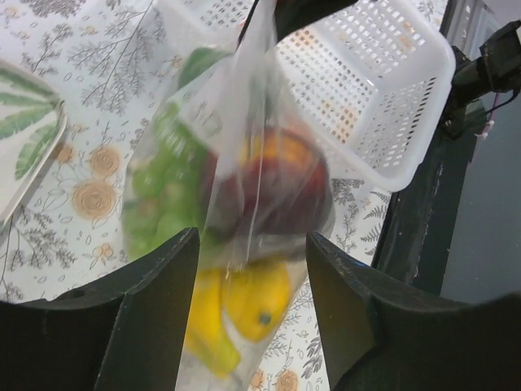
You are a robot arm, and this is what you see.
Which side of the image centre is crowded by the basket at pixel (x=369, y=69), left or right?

right

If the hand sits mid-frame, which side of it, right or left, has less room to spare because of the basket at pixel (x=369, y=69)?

right

